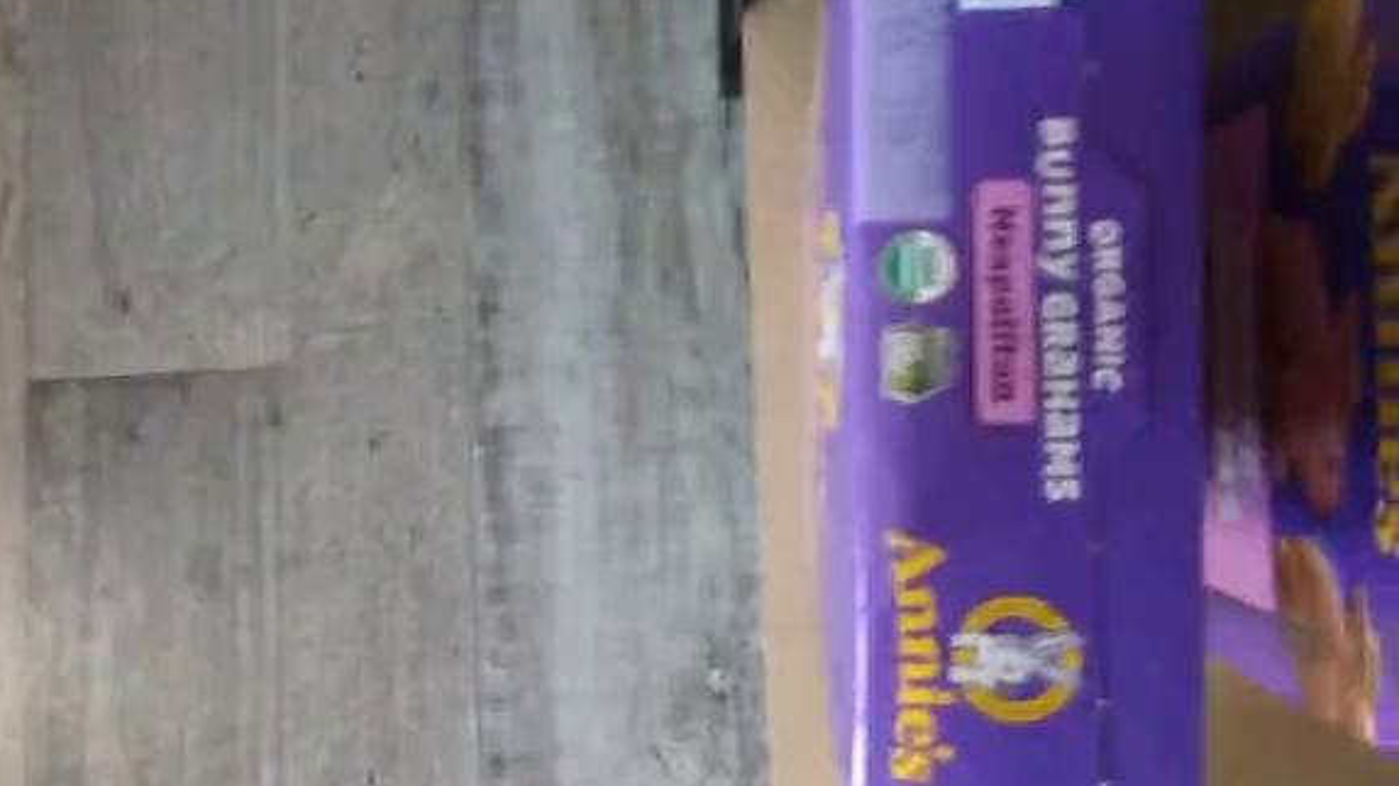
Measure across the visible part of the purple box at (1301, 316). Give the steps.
True size ~ 13.2 cm
Opposite edges: (1301, 15), (1301, 701)
Size in the image = 701 - 15 = 686 px
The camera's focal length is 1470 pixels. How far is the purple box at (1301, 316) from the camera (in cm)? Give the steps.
Distance = focal length * true size / size in the image = 1470 * 13.2 / 686 = 28.3 cm
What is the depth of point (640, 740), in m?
0.454
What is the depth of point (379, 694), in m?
0.458
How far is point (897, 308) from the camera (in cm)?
19.3
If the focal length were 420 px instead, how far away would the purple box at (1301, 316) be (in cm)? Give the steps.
Distance = focal length * true size / size in the image = 420 * 13.2 / 686 = 8.1 cm
